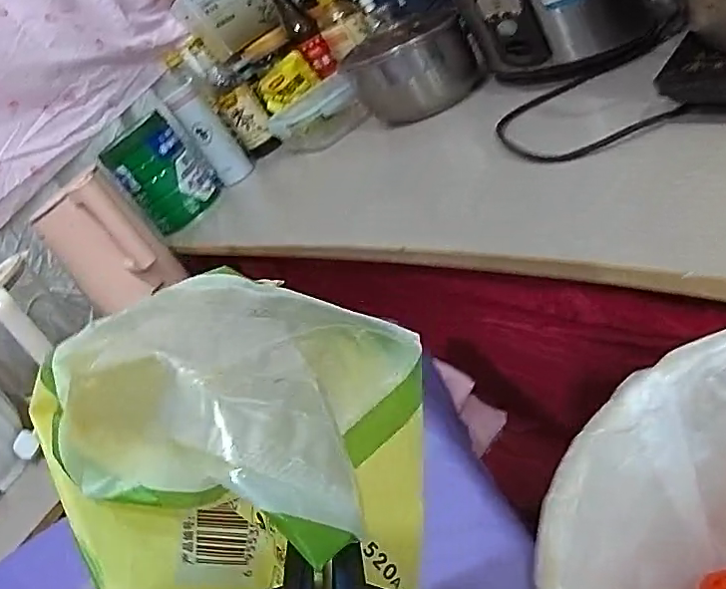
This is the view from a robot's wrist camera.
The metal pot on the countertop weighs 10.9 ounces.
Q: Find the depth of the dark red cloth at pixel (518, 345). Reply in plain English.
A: The range from the camera to the dark red cloth at pixel (518, 345) is 25.6 inches.
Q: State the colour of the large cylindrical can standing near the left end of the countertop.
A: The can is green.
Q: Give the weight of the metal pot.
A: 10.9 ounces
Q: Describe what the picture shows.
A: A gripper is at the lower edge of a cluttered kitchen scene, in front of a lined container, with bottles, a metal pot and other items on a countertop behind.
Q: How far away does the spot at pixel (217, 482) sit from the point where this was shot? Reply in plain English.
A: Seen from the camera, the spot at pixel (217, 482) lies at a depth of 4.4 inches.
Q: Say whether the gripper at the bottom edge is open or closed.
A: Closed, or nearly so
